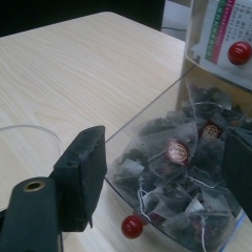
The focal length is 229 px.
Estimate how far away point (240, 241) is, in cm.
20.4
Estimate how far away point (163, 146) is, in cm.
19.4
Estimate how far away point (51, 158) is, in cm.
26.3
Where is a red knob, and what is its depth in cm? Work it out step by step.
Location: (131, 225)
Opposite edges: (132, 215), (132, 238)
Apparent span = 238 − 215 = 23 px
True span ≈ 1.7 cm
Depth = focal length × true span ÷ apparent span = 229 × 1.7 ÷ 23 = 16.9 cm
